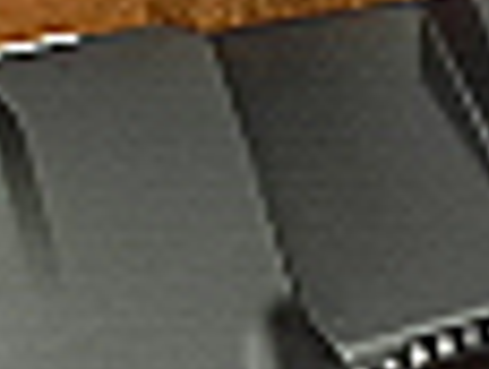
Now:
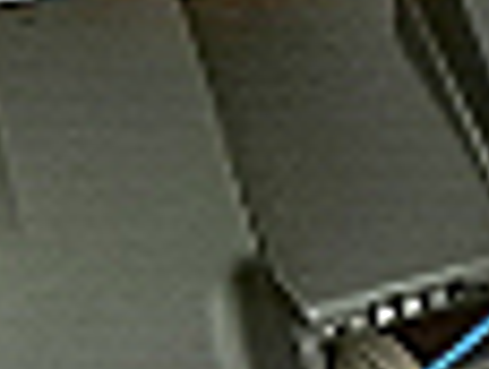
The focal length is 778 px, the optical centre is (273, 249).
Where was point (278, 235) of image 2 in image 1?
[312, 277]
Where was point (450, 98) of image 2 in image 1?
[475, 131]
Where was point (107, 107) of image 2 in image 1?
[142, 151]
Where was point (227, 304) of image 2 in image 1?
[262, 347]
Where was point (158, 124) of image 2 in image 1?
[193, 167]
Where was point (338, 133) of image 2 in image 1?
[368, 171]
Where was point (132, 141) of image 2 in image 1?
[168, 184]
